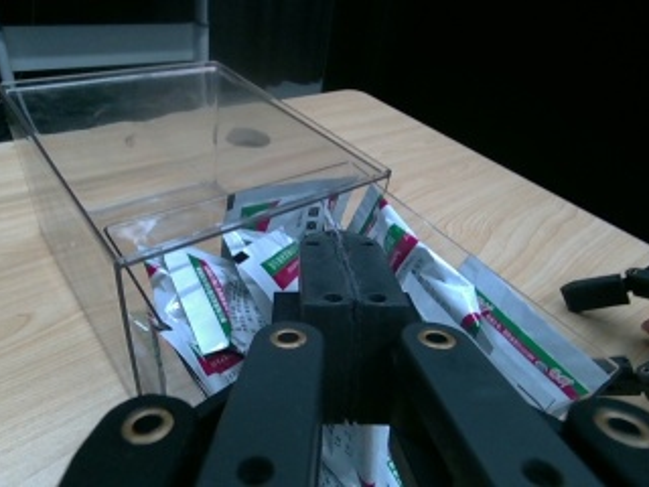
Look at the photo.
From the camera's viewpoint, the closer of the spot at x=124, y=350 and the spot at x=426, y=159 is the spot at x=124, y=350.
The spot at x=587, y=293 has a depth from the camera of 34 centimetres.
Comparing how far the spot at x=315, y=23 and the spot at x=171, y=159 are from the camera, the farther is the spot at x=315, y=23.
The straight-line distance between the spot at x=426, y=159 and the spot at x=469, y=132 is 81 centimetres.
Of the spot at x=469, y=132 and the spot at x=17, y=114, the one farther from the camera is the spot at x=469, y=132.
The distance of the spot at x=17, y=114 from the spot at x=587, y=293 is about 40 centimetres.
